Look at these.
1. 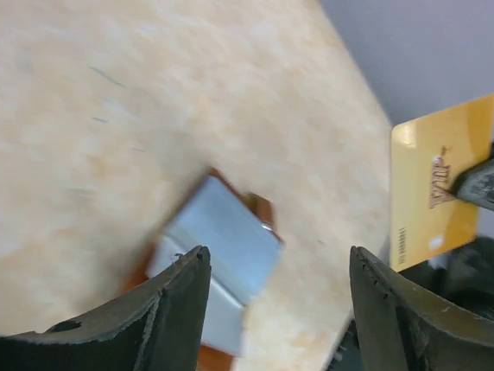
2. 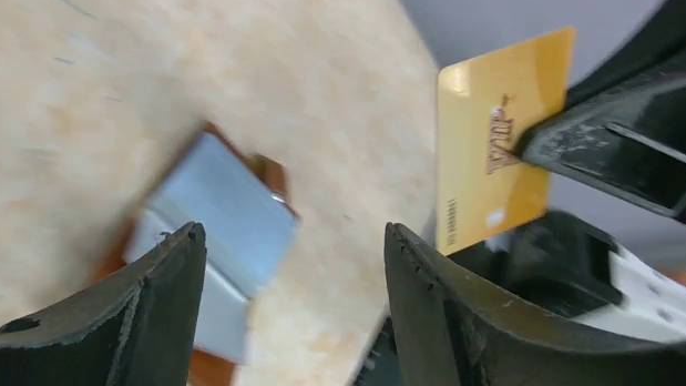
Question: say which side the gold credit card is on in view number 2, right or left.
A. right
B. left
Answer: A. right

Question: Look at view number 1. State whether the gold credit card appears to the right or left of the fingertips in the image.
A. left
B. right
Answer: B. right

